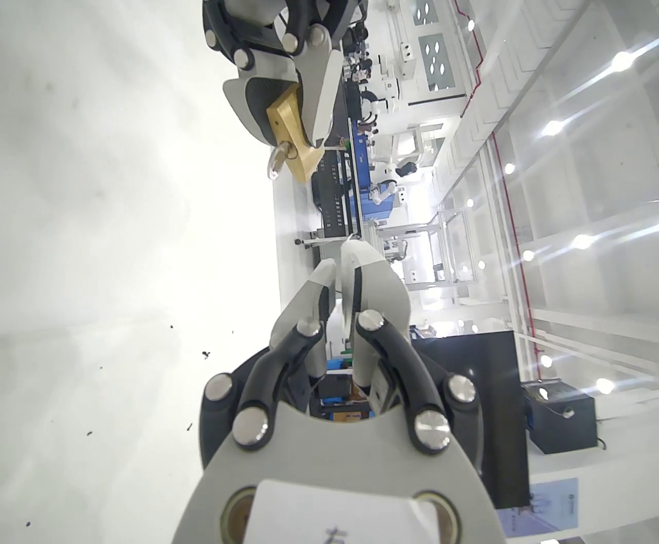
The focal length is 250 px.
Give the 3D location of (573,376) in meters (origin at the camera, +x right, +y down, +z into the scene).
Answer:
(3.435, 1.673, 3.366)

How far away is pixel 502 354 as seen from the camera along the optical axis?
5.724 ft

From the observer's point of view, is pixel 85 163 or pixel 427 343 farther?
pixel 427 343

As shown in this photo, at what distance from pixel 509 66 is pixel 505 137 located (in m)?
1.16

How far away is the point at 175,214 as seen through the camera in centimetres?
24.5

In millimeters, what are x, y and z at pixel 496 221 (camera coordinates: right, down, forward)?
(2996, -743, 4561)

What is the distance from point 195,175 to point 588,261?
4.38 meters

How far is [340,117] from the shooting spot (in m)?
3.76

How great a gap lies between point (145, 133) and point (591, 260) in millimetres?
4410

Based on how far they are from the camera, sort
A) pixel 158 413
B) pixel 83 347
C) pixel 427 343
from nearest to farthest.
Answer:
pixel 83 347 → pixel 158 413 → pixel 427 343

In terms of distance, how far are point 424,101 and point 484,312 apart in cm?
464.1

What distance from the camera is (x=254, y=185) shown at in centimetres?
42.1

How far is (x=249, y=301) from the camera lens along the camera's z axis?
14.58 inches

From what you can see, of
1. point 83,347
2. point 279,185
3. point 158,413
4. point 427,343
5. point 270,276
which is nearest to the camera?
point 83,347

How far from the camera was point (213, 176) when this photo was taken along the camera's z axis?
0.31 meters

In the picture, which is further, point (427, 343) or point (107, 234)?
point (427, 343)

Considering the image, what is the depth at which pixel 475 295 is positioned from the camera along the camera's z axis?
5.29 metres

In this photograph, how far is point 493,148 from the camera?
458.3cm

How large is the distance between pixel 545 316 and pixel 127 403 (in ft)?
16.68

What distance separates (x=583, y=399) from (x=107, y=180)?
138.35 inches

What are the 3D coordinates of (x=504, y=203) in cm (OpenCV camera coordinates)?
(307.8, -105.6, 444.2)

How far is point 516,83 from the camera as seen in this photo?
342.5 cm

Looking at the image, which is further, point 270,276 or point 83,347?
point 270,276
